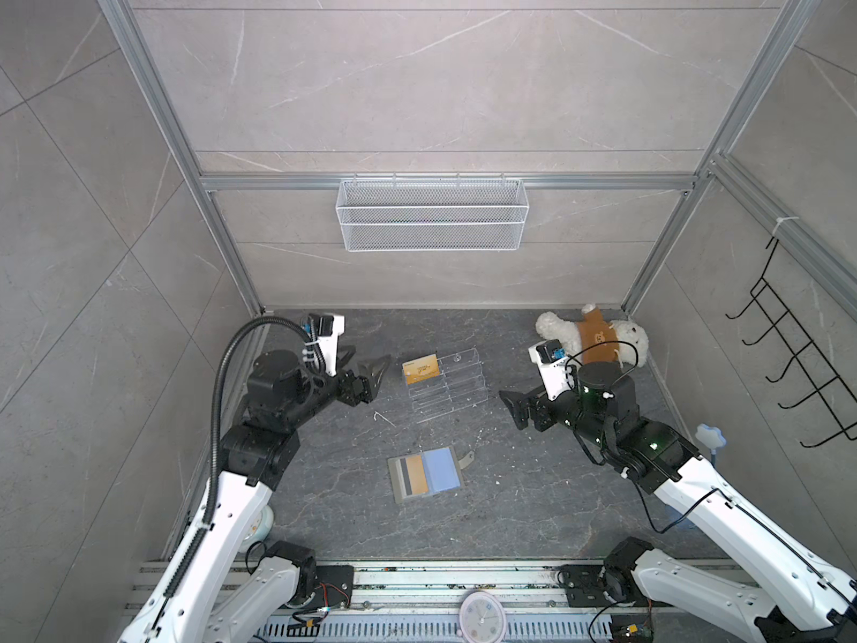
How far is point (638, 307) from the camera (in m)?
1.25
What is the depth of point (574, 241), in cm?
107.7
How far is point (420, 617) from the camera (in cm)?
72.2
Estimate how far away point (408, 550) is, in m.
0.80
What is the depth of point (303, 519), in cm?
83.6
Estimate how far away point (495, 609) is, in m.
0.71
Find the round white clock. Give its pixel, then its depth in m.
(482, 615), 0.702 m
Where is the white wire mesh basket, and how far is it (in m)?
(387, 220), 0.900 m
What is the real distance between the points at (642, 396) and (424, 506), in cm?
64.1
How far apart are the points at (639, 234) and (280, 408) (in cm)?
102.8
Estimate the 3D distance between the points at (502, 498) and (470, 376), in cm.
30.3
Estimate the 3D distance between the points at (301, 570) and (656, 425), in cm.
59.1
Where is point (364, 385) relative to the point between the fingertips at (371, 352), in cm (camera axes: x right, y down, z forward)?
0.1, 4.7, -8.7
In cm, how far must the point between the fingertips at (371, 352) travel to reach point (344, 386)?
10.7
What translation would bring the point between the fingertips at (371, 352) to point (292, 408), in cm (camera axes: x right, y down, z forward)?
-8.9, 7.3, -14.3
